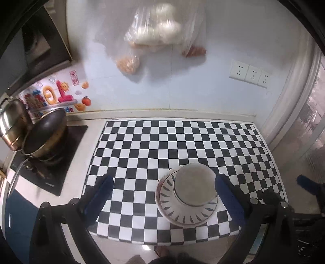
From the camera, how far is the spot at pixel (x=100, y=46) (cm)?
Estimated at 37.8 cm.
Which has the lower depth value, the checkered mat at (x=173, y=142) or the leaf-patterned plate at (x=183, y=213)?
The leaf-patterned plate is in front.
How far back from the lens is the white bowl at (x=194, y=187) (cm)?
I'd say 29.9 cm.
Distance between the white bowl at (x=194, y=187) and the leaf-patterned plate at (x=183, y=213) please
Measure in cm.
Best guess: 11.1 cm.
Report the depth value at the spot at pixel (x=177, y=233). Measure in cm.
Roughly 30.7 cm.
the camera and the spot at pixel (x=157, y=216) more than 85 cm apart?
No.
